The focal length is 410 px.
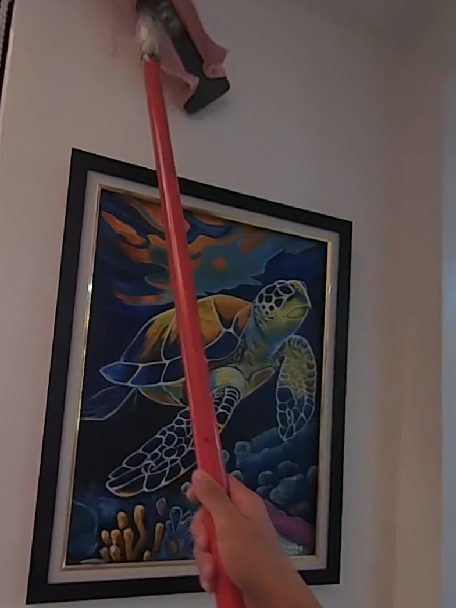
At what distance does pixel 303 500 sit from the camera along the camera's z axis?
2.368 ft

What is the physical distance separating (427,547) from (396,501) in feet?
0.331

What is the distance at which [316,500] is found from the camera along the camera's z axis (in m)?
0.727

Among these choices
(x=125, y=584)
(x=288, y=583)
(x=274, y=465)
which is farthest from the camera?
(x=274, y=465)

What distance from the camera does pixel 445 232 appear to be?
1.073m

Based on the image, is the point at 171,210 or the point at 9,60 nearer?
the point at 171,210

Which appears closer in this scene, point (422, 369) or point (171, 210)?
point (171, 210)

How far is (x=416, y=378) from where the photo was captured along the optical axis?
0.843 m

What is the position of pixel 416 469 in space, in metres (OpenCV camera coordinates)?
(0.360, 0.324, 0.778)

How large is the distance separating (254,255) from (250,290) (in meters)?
0.068

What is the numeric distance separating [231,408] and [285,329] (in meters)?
0.188

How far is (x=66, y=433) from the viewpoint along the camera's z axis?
0.589 metres

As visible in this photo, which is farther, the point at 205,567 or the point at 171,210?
the point at 171,210

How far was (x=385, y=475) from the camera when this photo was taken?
827mm

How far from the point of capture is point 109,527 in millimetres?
587

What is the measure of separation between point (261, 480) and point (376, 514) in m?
0.293

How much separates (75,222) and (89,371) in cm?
23.5

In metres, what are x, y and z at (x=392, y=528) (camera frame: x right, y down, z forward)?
(0.328, 0.451, 0.779)

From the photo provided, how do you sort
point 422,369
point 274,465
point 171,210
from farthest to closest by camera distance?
point 422,369, point 274,465, point 171,210

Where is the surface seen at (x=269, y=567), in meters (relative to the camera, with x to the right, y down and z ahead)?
(0.031, 0.198, 0.280)

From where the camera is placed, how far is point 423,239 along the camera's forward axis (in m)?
0.913

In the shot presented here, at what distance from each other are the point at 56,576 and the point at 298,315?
60.8 cm

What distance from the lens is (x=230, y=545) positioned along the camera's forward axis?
0.287 metres
